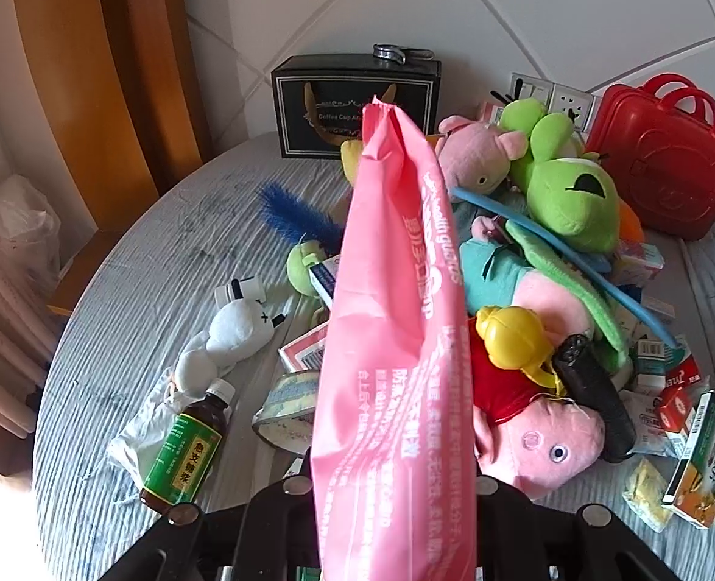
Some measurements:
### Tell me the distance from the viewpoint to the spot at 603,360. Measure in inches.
That's 10.9 inches.

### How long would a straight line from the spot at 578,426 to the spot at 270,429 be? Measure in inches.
I'd say 10.5 inches.

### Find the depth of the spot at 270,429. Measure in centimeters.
That's 31.6 centimeters.

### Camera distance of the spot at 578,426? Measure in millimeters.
Somewhere near 249 millimeters.

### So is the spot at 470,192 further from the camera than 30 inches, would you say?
No

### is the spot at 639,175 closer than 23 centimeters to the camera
No

